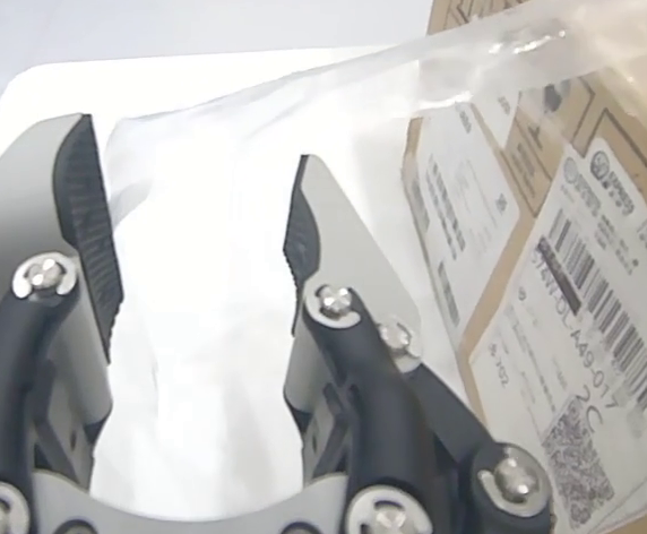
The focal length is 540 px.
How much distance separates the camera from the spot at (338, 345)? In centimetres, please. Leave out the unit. 8.9
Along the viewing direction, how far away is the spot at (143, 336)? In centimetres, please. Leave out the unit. 27.1
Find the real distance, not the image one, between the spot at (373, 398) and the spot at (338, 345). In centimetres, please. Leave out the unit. 1.1
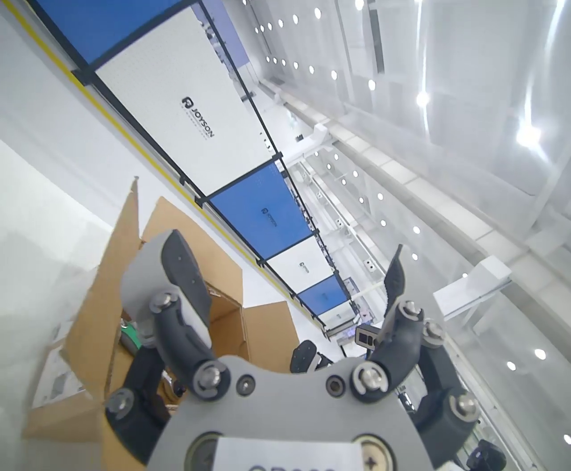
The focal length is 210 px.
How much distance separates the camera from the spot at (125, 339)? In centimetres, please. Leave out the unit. 37.1
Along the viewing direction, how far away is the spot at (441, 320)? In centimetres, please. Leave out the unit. 8.2
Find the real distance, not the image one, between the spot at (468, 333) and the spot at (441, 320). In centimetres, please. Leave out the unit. 781.0
